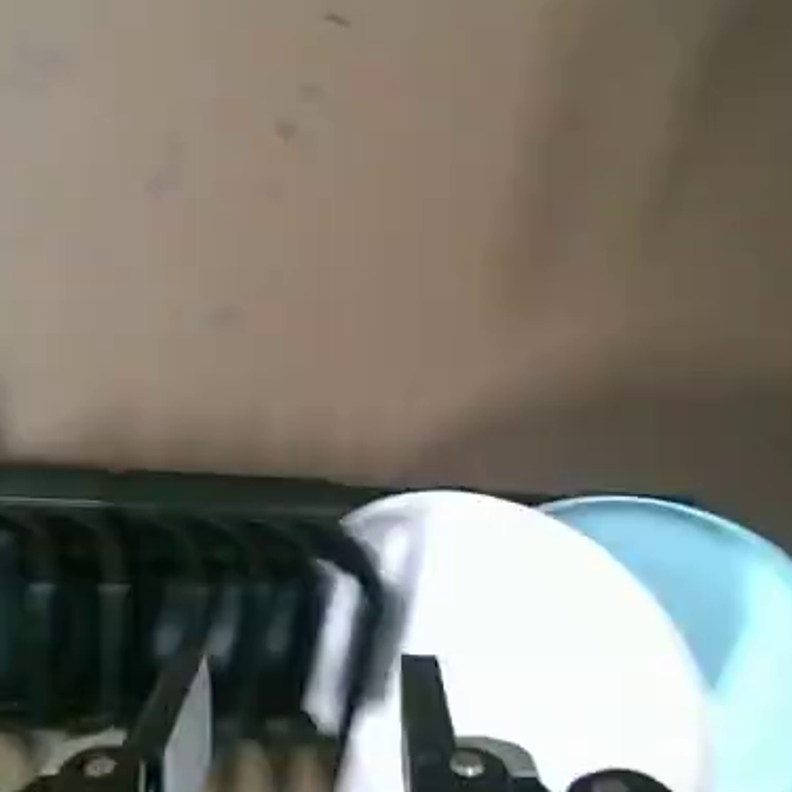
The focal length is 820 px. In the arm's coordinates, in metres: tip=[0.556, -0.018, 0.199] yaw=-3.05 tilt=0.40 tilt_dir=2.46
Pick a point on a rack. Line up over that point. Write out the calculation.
Rack: at (22, 605)
Where the gripper would land: (192, 362)
Offset right in the picture ≈ -0.075 m
Offset up in the picture ≈ -0.081 m
Picture right, in the arm's axes = (cos(yaw), sin(yaw)) = (cos(-3.05), sin(-3.05)) = (-0.996, -0.091)
Picture up, in the arm's axes = (-sin(yaw), cos(yaw)) = (0.091, -0.996)
Move = offset right × picture right + offset up × picture up = -0.075 × (-0.996, -0.091) + (-0.081) × (0.091, -0.996) = (0.067, 0.088) m
Goal = tip + move = (0.556, -0.018) + (0.067, 0.088) = (0.623, 0.070) m
Length of the move = √(0.067² + 0.088²) = 0.111 m
Lined up before the move (within 0.02 m)? 0.111 ≥ 0.02, so no
